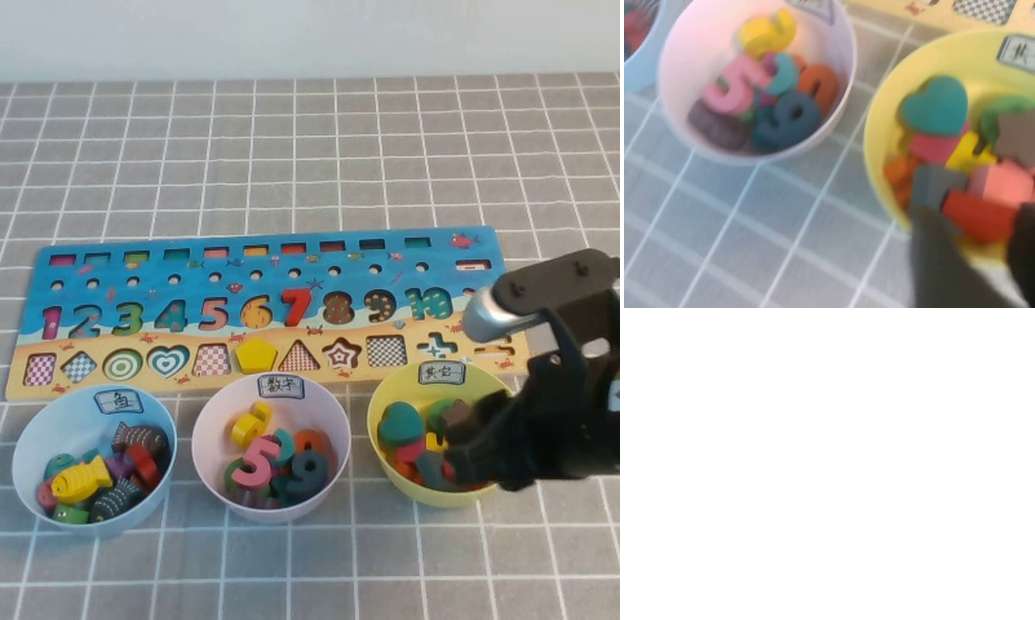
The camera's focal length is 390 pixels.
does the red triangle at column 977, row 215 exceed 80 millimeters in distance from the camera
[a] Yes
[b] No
a
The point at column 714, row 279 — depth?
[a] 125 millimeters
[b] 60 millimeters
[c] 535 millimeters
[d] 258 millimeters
d
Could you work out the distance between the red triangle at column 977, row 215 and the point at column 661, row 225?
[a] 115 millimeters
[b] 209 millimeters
b
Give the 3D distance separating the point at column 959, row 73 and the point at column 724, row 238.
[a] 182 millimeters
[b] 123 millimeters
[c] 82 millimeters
a
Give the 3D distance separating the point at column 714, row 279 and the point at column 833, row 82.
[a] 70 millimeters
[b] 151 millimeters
b
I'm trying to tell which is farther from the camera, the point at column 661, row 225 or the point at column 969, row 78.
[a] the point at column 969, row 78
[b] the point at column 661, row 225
b
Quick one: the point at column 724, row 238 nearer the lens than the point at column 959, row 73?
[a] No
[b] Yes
a
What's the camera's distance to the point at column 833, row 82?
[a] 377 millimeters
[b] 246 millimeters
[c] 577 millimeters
b
